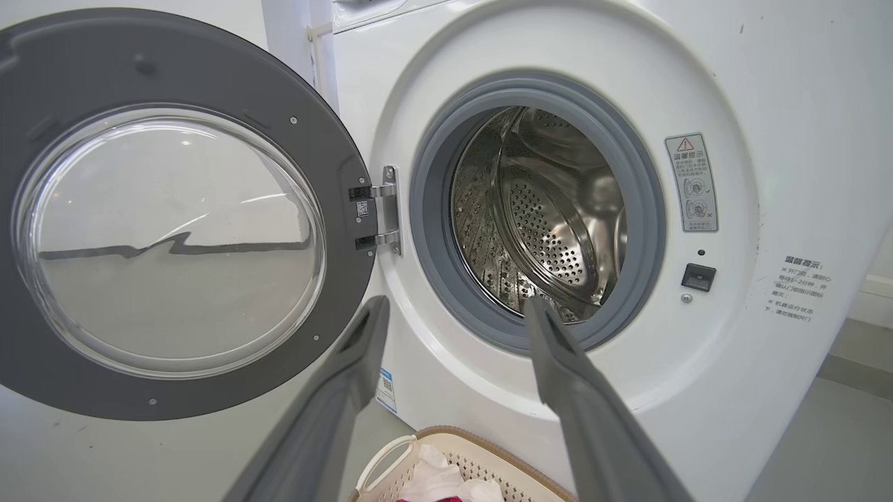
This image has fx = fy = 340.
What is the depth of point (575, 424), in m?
0.071
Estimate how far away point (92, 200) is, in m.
0.328
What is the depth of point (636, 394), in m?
0.375
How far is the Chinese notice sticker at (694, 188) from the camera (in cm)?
29.5
